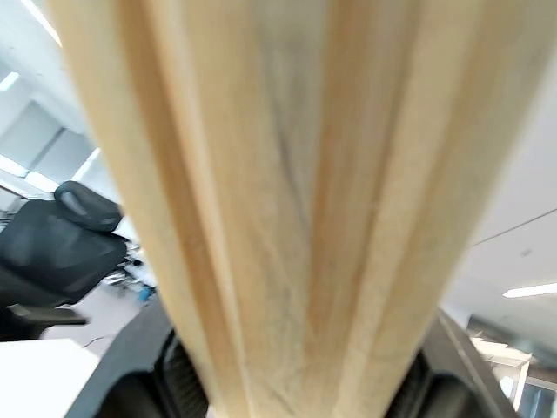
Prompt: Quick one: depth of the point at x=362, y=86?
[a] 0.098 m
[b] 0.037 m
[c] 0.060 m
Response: [b]

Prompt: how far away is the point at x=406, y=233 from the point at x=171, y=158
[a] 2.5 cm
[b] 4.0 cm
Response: [b]

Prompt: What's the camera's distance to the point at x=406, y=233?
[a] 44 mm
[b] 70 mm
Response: [a]

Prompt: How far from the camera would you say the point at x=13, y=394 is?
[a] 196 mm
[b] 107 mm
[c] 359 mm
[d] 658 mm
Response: [c]

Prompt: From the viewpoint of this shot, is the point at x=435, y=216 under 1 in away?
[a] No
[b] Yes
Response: [a]

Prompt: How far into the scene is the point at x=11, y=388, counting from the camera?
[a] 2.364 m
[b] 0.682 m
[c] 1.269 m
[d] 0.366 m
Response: [d]

